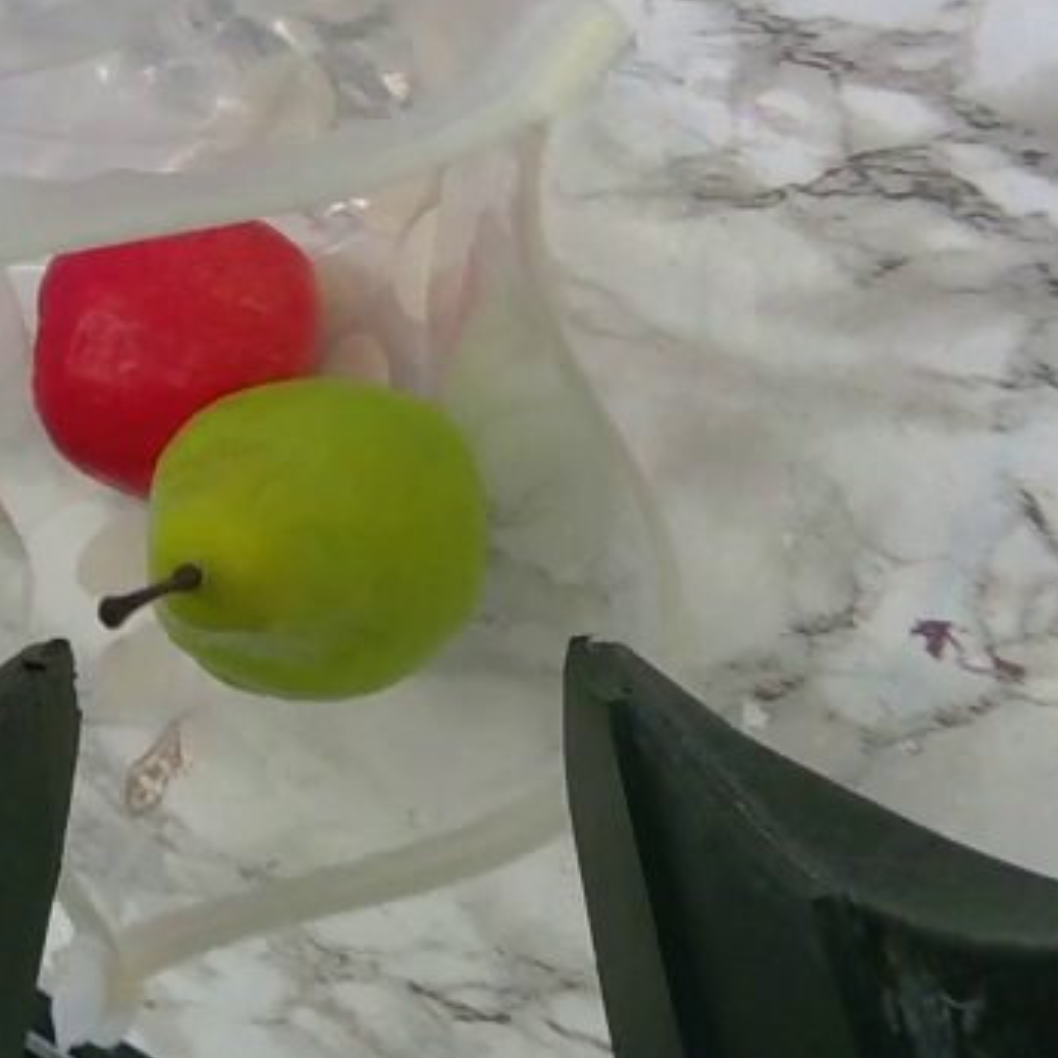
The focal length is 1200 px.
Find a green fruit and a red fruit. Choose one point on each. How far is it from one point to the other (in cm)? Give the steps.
Green fruit: pixel (319, 536), depth ≈ 22.2 cm
Red fruit: pixel (166, 337), depth ≈ 27.2 cm
Gap in the image plane ≈ 5.8 cm
Depth gap = 27.2 - 22.2 = 5.0 cm
Distance = √(gap in the image plane² + depth gap²) = √(5.8² + 5.0²) = 7.7 cm
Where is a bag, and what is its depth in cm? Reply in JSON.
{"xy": [178, 50], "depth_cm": 34.9}
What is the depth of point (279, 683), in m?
0.237
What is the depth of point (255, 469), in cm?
22.6
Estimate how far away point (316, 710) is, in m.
0.346
